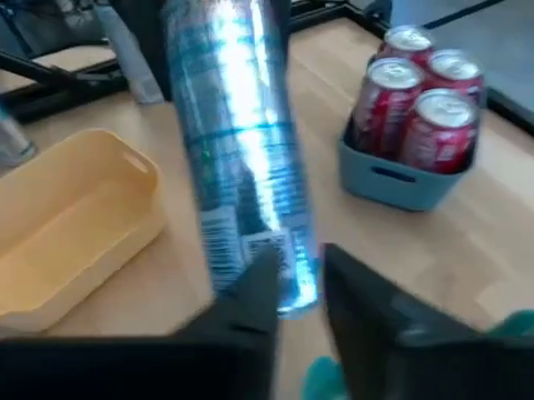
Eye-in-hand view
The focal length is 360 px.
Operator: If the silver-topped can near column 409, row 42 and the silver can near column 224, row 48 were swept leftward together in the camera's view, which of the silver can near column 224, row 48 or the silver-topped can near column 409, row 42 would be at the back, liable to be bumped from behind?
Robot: The silver-topped can.
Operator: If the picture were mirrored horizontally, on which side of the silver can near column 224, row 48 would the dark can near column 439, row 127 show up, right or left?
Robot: Left.
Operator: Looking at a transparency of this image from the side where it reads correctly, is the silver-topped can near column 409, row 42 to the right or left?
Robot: Right.
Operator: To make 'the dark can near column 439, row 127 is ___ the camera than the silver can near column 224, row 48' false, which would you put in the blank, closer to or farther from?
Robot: Closer to.
